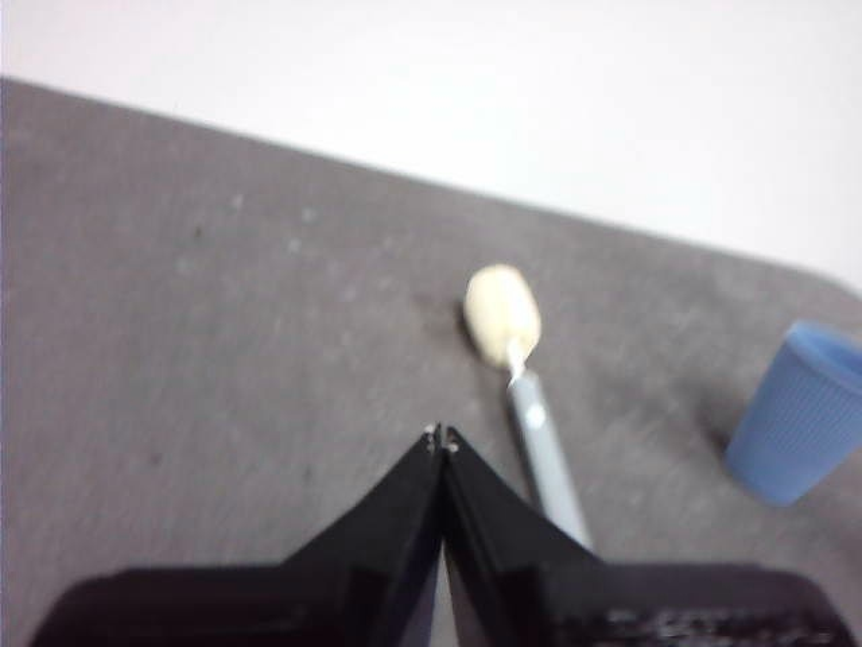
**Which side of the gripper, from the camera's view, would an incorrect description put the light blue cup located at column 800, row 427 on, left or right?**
left

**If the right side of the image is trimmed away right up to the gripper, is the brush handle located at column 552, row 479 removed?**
yes

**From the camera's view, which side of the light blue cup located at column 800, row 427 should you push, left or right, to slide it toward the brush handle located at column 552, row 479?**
right

